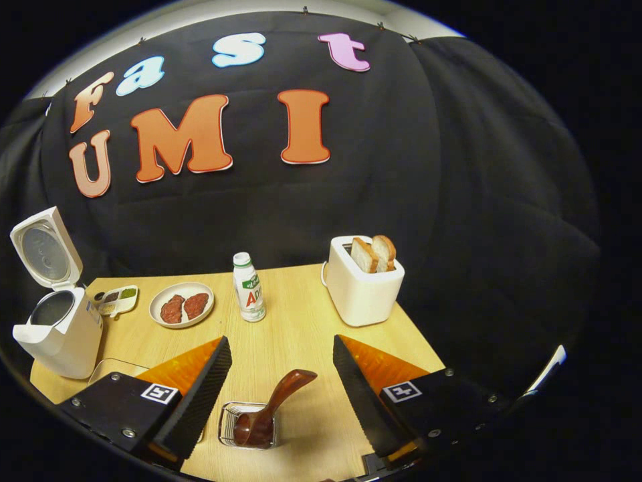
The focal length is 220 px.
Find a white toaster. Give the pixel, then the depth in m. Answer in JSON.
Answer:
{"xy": [362, 288], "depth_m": 0.410}

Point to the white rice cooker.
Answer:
(63, 335)

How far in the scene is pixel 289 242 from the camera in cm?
79.4

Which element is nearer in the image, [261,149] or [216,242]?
[261,149]

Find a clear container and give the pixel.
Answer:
(114,368)

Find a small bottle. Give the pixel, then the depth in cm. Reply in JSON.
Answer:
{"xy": [248, 288], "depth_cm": 42.6}

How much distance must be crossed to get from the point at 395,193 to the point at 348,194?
0.665 feet

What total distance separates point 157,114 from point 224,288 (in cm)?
72.6

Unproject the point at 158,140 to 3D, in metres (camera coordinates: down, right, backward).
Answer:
(-0.396, -0.519, -0.486)

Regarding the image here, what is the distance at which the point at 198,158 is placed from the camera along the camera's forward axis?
56.7cm

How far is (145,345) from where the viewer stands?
32.7cm

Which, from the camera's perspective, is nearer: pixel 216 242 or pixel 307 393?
pixel 307 393

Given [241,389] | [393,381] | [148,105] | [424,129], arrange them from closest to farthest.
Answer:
[393,381], [241,389], [148,105], [424,129]

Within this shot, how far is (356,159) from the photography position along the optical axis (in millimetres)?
706

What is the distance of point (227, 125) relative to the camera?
544 millimetres

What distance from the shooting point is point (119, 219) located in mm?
564

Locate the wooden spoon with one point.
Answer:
(279, 397)

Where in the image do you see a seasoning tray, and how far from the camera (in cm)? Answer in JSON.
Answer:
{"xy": [118, 299], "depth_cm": 44.6}

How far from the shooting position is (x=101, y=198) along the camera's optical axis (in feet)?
1.632

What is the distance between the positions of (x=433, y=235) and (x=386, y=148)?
46.0cm

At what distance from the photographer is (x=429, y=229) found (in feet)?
2.982

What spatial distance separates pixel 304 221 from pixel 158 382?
72.7cm

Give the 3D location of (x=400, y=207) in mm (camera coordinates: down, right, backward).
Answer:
(-156, 331, -831)
